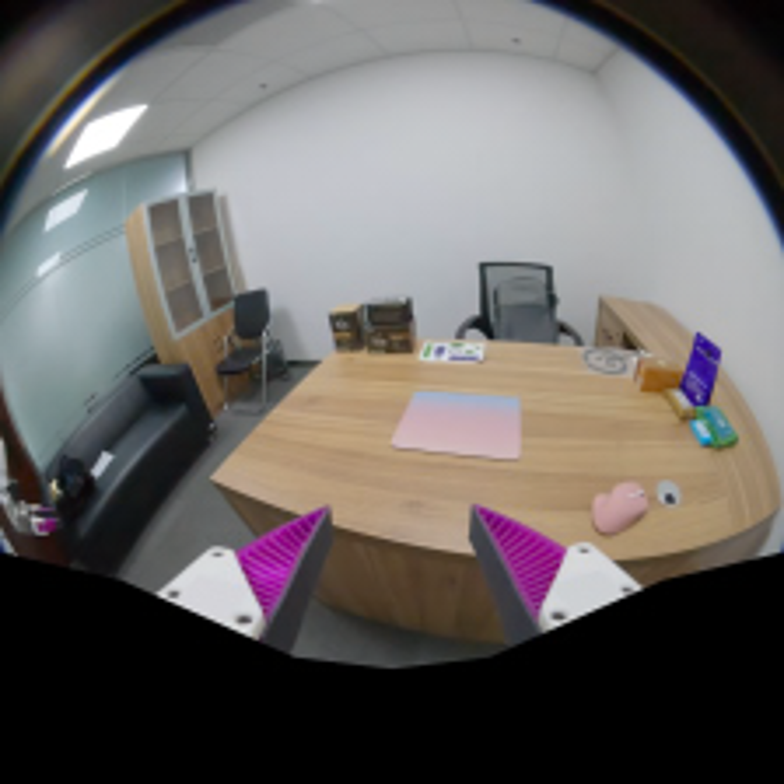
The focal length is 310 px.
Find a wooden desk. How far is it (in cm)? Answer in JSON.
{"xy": [351, 456], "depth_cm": 60.4}
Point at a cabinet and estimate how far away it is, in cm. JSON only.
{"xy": [194, 253], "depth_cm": 184.7}
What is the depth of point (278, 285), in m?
2.43
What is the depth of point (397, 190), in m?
1.75
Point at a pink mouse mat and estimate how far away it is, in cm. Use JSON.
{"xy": [460, 425], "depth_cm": 64.1}
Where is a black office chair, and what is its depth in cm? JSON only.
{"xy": [523, 306], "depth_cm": 139.0}
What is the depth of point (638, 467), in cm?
43.4
